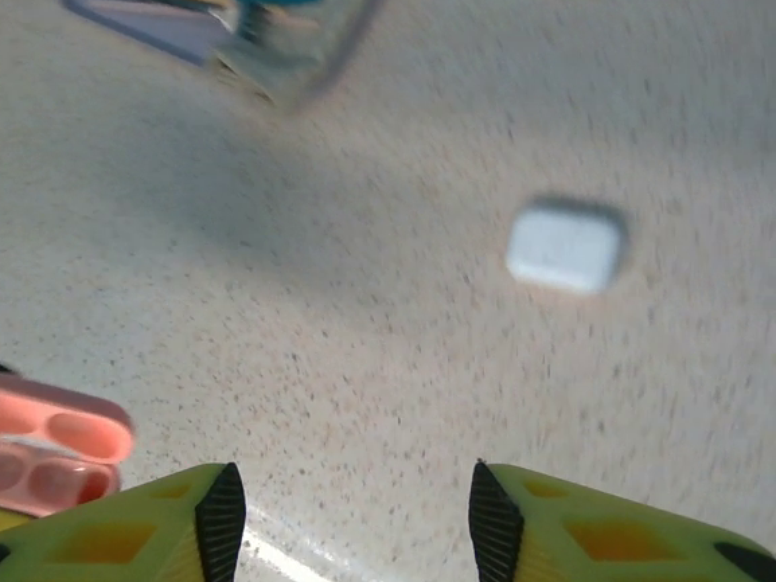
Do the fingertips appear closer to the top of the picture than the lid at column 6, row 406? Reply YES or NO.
NO
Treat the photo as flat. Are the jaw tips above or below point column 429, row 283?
below
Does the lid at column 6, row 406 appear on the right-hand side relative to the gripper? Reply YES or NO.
NO
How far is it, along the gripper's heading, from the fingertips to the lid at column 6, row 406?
about 69 millimeters
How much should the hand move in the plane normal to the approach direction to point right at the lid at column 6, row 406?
114 millimeters left and 37 millimeters down
